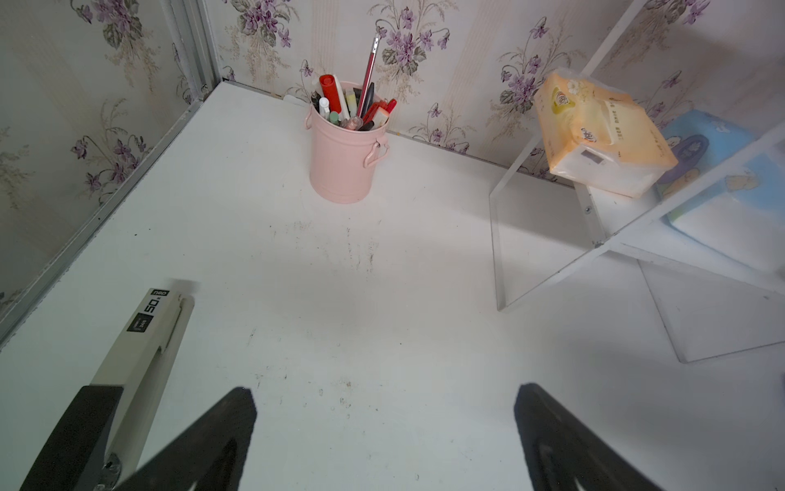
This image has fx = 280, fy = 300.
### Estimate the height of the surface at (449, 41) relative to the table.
14.5 cm

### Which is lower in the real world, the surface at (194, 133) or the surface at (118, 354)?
the surface at (194, 133)

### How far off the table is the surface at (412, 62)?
10.4 cm

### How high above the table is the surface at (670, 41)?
23.1 cm

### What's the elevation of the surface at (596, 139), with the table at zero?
19.9 cm

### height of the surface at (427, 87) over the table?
7.6 cm

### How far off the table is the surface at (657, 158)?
20.5 cm

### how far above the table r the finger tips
20.3 cm

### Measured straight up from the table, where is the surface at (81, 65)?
8.3 cm

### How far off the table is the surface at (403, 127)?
0.0 cm

